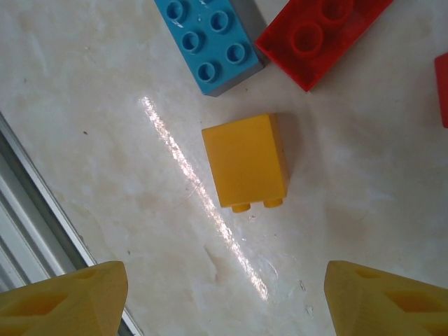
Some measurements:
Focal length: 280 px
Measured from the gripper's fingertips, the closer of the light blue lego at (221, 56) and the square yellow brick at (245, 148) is the square yellow brick.
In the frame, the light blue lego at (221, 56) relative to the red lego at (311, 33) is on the left.
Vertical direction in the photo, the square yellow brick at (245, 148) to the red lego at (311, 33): up.
